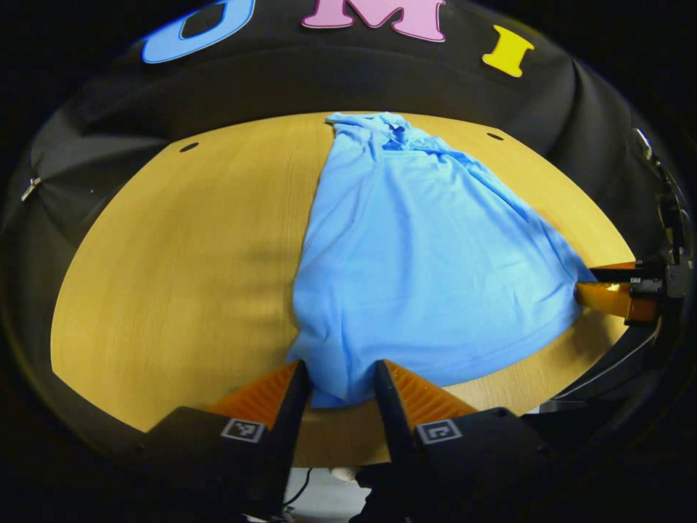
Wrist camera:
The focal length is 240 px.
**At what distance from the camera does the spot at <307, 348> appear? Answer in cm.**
I'd say 14 centimetres.

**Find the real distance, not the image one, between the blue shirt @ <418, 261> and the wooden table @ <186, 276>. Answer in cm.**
roughly 22 centimetres

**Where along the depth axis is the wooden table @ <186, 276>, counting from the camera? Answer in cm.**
19 centimetres, roughly.

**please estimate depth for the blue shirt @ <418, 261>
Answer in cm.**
The depth is 19 centimetres.

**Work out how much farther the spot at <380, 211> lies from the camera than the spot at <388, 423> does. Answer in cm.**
The spot at <380, 211> is 16 centimetres farther back.

